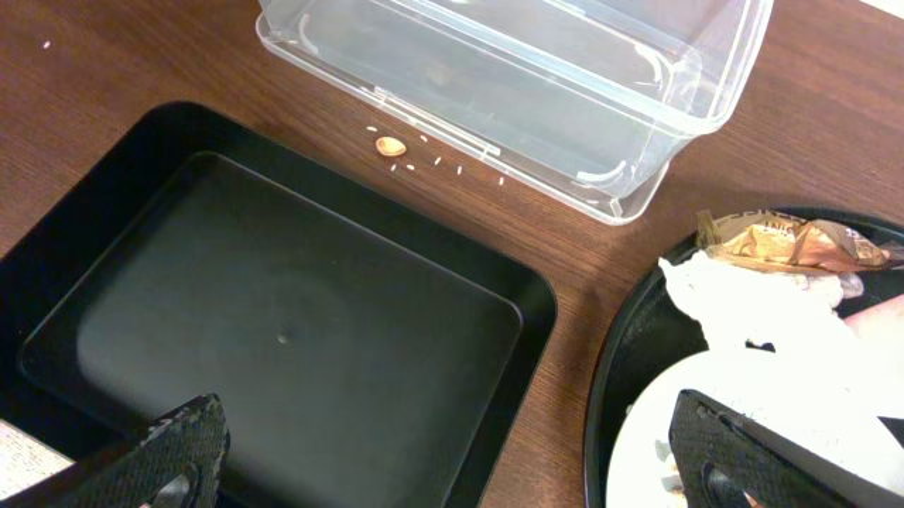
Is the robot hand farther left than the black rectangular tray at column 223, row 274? no
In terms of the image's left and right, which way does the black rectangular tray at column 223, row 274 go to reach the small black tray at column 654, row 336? right
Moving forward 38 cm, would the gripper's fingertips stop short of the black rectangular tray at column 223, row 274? no
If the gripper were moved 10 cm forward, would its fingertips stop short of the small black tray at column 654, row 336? yes
